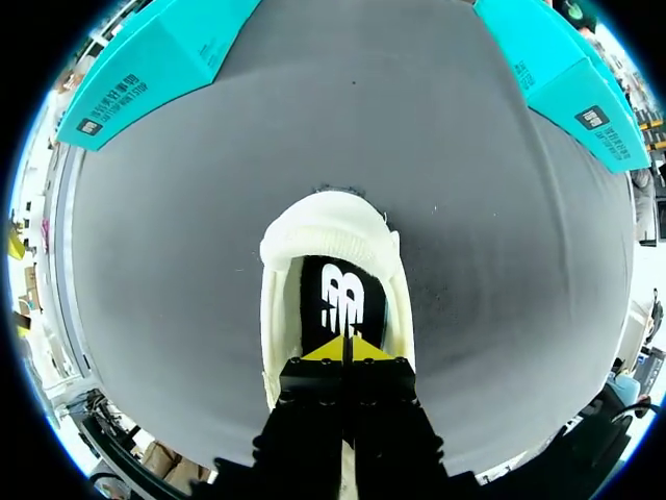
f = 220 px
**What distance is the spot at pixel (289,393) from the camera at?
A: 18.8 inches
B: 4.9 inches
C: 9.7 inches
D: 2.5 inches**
D

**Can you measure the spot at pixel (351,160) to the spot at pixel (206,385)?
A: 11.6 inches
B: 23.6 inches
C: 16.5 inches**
A

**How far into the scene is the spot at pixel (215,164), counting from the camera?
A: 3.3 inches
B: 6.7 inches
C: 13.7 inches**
B

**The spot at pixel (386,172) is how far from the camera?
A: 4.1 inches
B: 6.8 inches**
B

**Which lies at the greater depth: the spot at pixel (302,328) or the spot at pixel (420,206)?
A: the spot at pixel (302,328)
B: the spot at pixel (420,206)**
B

